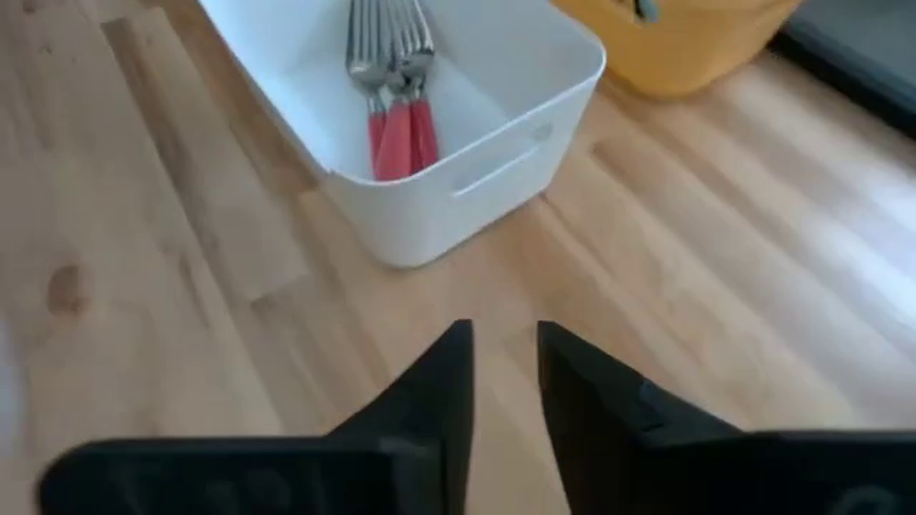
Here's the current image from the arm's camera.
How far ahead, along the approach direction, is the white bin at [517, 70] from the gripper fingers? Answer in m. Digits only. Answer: 0.198
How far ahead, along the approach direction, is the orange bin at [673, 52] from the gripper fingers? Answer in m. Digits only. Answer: 0.205
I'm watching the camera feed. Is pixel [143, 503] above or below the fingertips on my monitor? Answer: below
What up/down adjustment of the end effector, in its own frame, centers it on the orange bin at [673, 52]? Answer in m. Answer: 0.075 up
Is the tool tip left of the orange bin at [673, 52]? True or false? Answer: true
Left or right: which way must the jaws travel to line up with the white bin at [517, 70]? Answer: right
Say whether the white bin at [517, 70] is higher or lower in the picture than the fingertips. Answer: higher
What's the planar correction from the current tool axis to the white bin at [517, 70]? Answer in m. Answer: 0.019 right, 0.064 up
